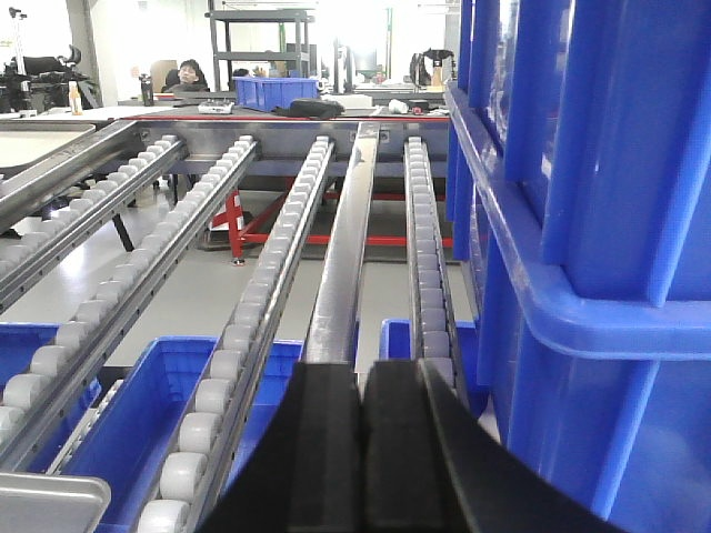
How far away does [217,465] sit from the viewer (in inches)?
15.22

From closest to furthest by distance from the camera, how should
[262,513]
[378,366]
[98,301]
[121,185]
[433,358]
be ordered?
1. [262,513]
2. [378,366]
3. [433,358]
4. [98,301]
5. [121,185]

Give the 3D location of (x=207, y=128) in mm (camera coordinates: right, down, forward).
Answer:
(-298, -244, 1101)

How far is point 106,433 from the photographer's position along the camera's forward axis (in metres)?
1.134

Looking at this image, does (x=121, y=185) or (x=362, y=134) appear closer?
(x=121, y=185)

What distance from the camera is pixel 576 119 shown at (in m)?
0.210

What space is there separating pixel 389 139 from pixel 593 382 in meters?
0.923

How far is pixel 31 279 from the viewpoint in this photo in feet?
2.025

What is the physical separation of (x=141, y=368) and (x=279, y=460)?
1278 millimetres

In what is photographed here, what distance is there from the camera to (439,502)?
0.076m

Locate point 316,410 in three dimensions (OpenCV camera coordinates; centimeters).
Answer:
(-0.7, 2.8, 9.4)

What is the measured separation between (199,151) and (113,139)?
15.7cm

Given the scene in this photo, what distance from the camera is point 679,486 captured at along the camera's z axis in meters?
0.253

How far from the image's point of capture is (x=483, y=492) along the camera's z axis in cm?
7.2

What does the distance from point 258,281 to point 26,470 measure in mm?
261

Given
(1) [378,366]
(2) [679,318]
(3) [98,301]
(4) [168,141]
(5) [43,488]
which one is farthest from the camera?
(4) [168,141]

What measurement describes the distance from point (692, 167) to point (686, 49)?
0.126 feet

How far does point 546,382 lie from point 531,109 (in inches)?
5.76

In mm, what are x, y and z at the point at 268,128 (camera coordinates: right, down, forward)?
(-176, -244, 1101)

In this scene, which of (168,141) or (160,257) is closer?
(160,257)

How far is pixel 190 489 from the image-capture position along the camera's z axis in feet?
1.159

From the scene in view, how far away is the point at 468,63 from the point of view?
542 millimetres

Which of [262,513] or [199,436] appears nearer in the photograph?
[262,513]
